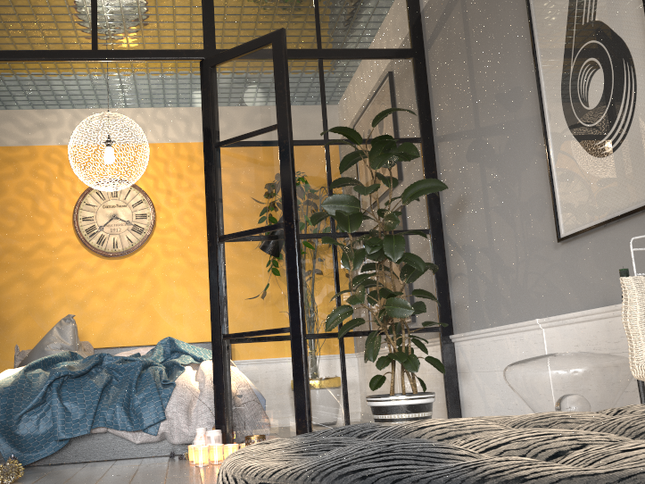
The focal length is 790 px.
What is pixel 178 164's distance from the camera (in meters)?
7.26

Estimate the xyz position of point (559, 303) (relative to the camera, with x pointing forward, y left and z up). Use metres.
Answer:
(3.35, -0.99, -0.25)

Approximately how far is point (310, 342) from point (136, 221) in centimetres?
311

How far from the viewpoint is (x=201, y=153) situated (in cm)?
732

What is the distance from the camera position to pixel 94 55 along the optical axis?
4.58 metres

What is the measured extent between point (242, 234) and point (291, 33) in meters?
1.34

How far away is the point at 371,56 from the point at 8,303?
396 centimetres

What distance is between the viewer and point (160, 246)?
23.3 feet

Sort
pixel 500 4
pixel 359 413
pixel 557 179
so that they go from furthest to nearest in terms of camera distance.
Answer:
pixel 359 413
pixel 500 4
pixel 557 179

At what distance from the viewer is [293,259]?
4.14 metres

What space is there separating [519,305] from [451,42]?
161 cm

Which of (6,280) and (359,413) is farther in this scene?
(6,280)

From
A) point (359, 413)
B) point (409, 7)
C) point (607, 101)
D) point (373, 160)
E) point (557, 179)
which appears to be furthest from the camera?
point (409, 7)

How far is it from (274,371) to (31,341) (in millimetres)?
3459

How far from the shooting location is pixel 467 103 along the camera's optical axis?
4.26 metres

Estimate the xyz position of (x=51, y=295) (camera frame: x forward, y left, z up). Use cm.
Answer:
(686, 238, -47)

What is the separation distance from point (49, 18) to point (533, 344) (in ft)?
10.7

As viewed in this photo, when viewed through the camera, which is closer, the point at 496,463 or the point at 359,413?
the point at 496,463

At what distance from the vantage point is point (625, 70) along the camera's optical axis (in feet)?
9.00

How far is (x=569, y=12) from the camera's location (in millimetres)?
3100

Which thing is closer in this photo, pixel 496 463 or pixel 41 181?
pixel 496 463

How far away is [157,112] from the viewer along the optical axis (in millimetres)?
7314

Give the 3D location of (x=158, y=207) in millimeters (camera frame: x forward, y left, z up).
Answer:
(7157, 1501, 314)
